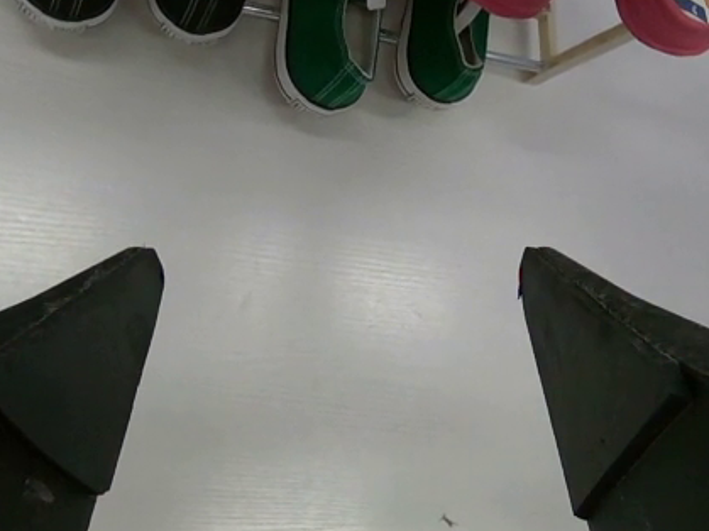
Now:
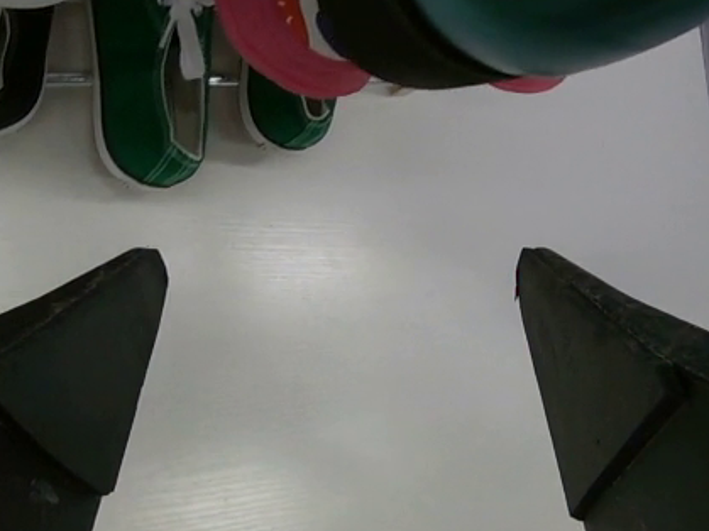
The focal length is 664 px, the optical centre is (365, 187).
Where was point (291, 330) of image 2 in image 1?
[411, 272]
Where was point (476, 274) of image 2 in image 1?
[585, 262]
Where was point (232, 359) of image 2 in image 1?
[356, 285]
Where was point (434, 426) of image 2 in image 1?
[529, 396]
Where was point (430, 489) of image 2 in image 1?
[519, 455]
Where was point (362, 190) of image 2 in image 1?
[490, 161]
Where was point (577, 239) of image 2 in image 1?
[688, 252]
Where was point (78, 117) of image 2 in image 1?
[259, 46]
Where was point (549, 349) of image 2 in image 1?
on the gripper
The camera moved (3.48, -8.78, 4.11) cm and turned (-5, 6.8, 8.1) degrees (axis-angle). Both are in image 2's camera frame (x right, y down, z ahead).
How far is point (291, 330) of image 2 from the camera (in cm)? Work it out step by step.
Match in image 1: (411, 272)
Lens distortion: small
Corrected for the turn = (411, 272) rotated by (5, -6.8, -8.1) degrees = (340, 212)
Parallax in y = 212 - 330 = -118 px
Pixels from centre = 212 - 187 = 25 px
Depth = (focal length * move down - pixels from centre * move ahead) / parallax = (664 * (-8.78) - 25 * 4.11) / (-118) = (-5829.92 - 102.75) / (-118) = -5932.67 / (-118) = 50.3 cm
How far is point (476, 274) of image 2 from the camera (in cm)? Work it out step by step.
Match in image 1: (585, 262)
Lens distortion: small
Corrected for the turn = (585, 262) rotated by (5, -6.8, -8.1) degrees = (504, 177)
Parallax in y = 177 - 274 = -97 px
Pixels from centre = 177 - 187 = -10 px
Depth = (focal length * move down - pixels from centre * move ahead) / parallax = (664 * (-8.78) - (-10) * 4.11) / (-97) = (-5829.92 - (-41.1)) / (-97) = -5788.82 / (-97) = 59.7 cm
